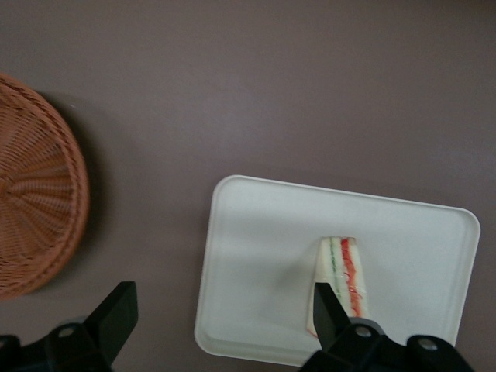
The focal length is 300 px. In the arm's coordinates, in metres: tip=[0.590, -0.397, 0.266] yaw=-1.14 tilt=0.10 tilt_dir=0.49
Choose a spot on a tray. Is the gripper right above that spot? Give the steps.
Tray: pixel (263, 247)
Going straight down, the gripper lands at: (241, 215)
Gap right in the picture ≈ 0.031 m
Gap up in the picture ≈ -0.047 m
Picture right, in the arm's axes = (cos(yaw), sin(yaw)) = (cos(-1.14), sin(-1.14)) = (0.418, -0.909)
Picture up, in the arm's axes = (-sin(yaw), cos(yaw)) = (0.909, 0.418)
Move = gap right * picture right + gap up * picture up = 0.031 * (0.418, -0.909) + (-0.047) * (0.909, 0.418) = (-0.030, -0.048) m
Target = tip + move = (0.590, -0.397) + (-0.030, -0.048) = (0.560, -0.445) m
Distance to move = sqrt((-0.030)^2 + (-0.048)^2) = 0.057 m
Lined up (within 0.02 m)? 0.057 >= 0.02, so no
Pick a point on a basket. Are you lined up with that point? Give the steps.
Basket: pixel (35, 210)
Going straight down, the gripper lands at: (241, 215)
Gap right in the picture ≈ -0.286 m
Gap up in the picture ≈ 0.013 m
Picture right, in the arm's axes = (cos(yaw), sin(yaw)) = (cos(-1.14), sin(-1.14)) = (0.418, -0.909)
Picture up, in the arm's axes = (-sin(yaw), cos(yaw)) = (0.909, 0.418)
Move = gap right * picture right + gap up * picture up = -0.286 * (0.418, -0.909) + 0.013 * (0.909, 0.418) = (-0.108, 0.265) m
Target = tip + move = (0.590, -0.397) + (-0.108, 0.265) = (0.482, -0.132) m
Distance to move = sqrt((-0.108)^2 + 0.265^2) = 0.286 m
Lined up (within 0.02 m)? 0.286 >= 0.02, so no
